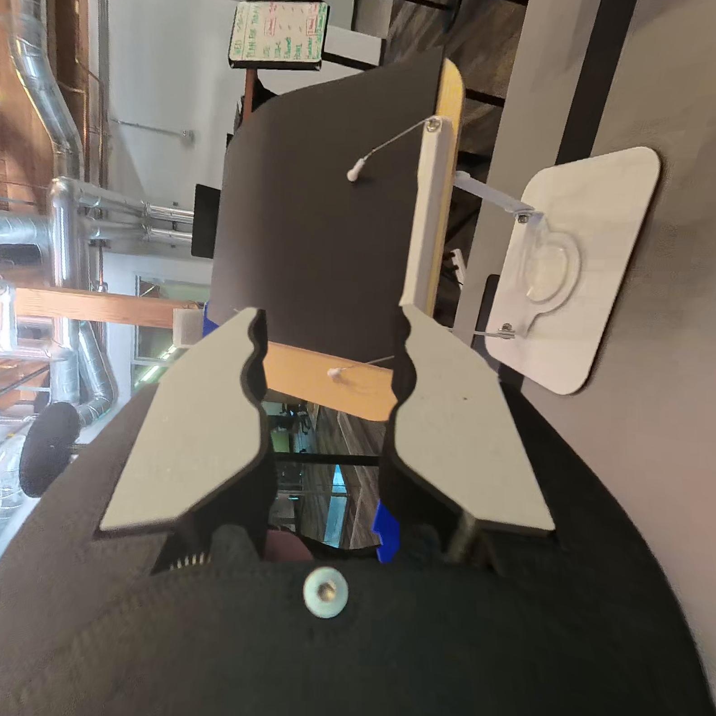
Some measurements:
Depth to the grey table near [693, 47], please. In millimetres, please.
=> 287 millimetres
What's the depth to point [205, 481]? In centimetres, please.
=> 6.6 centimetres
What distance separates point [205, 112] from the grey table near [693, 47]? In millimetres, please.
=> 4633 millimetres
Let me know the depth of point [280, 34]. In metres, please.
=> 1.153 metres
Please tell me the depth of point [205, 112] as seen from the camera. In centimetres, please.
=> 370.3 centimetres
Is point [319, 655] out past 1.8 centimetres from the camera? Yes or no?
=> yes
